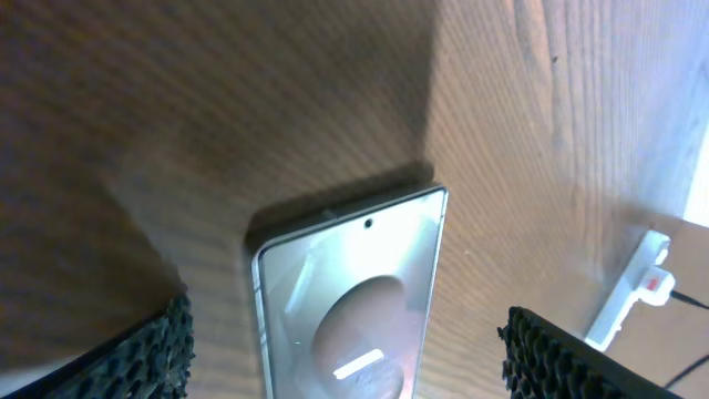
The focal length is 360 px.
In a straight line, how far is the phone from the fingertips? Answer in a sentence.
From the fingertips, the distance to the phone comes to 2.9 cm.
